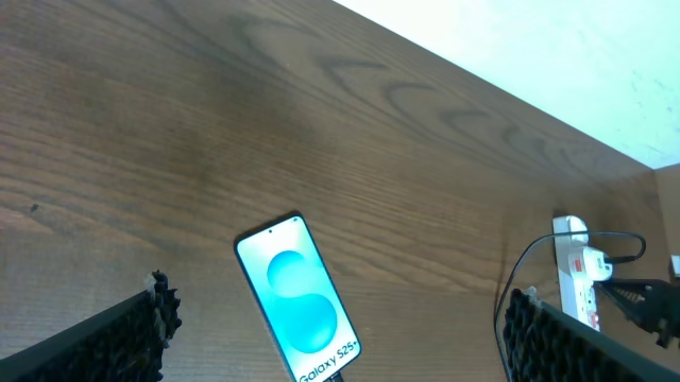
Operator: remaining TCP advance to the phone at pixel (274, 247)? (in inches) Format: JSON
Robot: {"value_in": 8.0}
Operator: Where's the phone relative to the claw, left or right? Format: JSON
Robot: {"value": "left"}
